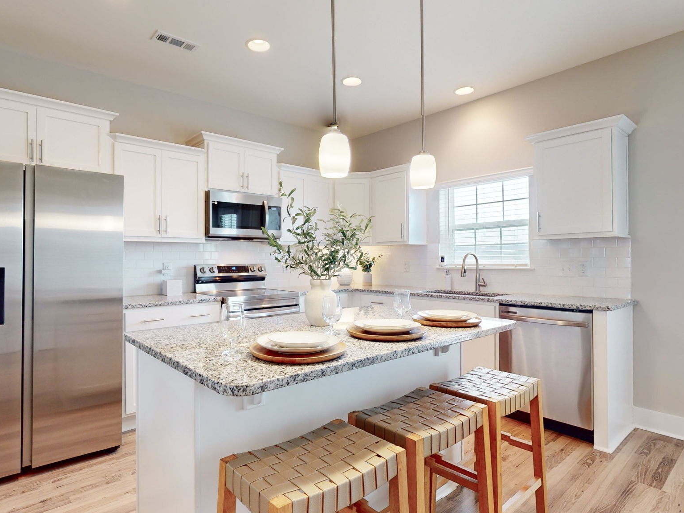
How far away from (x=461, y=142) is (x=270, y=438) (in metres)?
3.47

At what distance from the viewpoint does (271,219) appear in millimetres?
4102

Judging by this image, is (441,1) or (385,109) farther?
(385,109)

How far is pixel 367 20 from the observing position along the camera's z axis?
267cm

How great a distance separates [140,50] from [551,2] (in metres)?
2.81

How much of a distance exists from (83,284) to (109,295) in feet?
0.52

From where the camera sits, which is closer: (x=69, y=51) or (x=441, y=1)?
(x=441, y=1)

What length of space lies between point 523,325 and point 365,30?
2.36 meters

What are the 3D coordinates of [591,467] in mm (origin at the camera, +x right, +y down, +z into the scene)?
(1447, 1225, 2377)

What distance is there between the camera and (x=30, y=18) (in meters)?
2.61

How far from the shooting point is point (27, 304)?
7.72ft

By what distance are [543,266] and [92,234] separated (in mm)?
3413

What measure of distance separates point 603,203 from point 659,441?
1624 mm

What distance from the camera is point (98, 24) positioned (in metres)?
2.68

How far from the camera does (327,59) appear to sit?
319 centimetres

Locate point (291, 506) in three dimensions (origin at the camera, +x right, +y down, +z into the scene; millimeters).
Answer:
(-119, 595, 971)

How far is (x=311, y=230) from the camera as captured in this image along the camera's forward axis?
174 centimetres

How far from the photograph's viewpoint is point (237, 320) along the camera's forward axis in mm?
1419

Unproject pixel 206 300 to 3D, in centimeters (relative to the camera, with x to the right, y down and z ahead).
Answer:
(-111, 36, 333)

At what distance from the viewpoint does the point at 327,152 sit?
184 centimetres

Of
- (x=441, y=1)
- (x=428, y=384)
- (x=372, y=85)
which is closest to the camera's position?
(x=428, y=384)

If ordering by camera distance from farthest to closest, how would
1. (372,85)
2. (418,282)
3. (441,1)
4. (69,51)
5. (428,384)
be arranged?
(418,282) > (372,85) > (69,51) > (441,1) > (428,384)
